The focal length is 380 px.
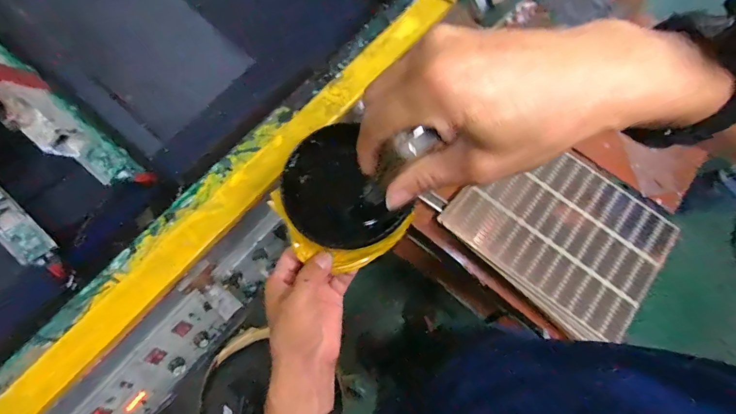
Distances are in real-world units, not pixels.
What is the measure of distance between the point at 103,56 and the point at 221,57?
18.8 centimetres

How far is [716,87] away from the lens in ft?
0.57

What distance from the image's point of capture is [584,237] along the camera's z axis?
0.88 meters

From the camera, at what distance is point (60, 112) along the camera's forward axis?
0.43m

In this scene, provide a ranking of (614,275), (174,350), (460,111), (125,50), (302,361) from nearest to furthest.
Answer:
(460,111) < (302,361) < (125,50) < (174,350) < (614,275)

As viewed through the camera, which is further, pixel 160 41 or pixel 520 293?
pixel 520 293

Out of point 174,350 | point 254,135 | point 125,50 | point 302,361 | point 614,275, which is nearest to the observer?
point 302,361

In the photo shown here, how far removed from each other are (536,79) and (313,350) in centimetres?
28.8

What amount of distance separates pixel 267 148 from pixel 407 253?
0.73 metres

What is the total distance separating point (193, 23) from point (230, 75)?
130 mm

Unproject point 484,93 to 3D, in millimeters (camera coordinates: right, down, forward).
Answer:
(50, -49, 163)

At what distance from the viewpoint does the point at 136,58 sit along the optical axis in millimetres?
594

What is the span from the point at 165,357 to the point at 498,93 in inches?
28.08

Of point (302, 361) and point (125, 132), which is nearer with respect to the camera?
point (302, 361)

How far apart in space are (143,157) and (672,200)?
4.036ft

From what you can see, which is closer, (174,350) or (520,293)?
(174,350)

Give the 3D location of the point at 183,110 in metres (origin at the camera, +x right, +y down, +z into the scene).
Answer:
(-0.274, -0.143, 0.562)

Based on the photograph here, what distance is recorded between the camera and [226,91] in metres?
0.57

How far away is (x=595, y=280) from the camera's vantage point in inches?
33.49

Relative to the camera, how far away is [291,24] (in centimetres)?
58.4

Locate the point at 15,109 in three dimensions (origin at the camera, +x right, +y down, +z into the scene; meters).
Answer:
(-0.371, -0.102, 0.398)

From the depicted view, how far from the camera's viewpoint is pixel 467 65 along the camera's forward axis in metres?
0.17

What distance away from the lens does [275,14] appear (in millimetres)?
596
